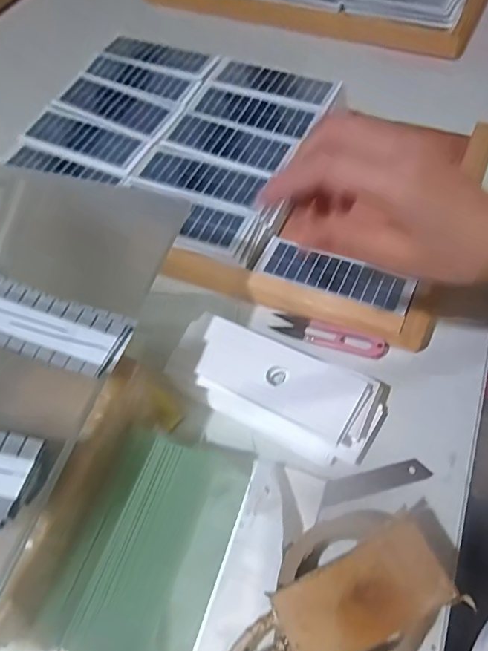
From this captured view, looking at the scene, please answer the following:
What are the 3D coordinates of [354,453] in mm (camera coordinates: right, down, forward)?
(82, 96, 328)

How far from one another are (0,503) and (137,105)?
45.4 centimetres

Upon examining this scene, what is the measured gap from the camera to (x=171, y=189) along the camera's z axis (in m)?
0.489

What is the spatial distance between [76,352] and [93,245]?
0.183m

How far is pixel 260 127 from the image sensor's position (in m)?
0.521

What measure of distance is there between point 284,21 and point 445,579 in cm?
75.1

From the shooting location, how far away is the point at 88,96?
572 mm

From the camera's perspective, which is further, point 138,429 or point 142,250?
point 142,250

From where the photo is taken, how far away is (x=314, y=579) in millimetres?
248

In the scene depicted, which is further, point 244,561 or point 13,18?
point 13,18

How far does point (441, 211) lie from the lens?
24.6cm

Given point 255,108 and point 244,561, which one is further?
point 255,108

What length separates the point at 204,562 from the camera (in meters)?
0.319

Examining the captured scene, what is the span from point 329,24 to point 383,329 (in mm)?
511

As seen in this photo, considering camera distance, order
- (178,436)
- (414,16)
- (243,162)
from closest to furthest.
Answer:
(178,436) < (243,162) < (414,16)

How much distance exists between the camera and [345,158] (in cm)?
25.0

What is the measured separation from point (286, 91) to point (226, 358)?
13.20 inches

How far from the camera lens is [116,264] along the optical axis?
455mm

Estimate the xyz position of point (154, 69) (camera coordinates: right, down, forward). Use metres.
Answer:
(-0.096, -0.283, 0.592)

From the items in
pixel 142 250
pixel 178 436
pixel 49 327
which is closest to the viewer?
pixel 49 327

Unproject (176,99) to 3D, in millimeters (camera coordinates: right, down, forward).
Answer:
(-69, -239, 560)

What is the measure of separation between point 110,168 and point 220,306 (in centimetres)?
18.8

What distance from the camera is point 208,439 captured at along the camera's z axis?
14.32 inches
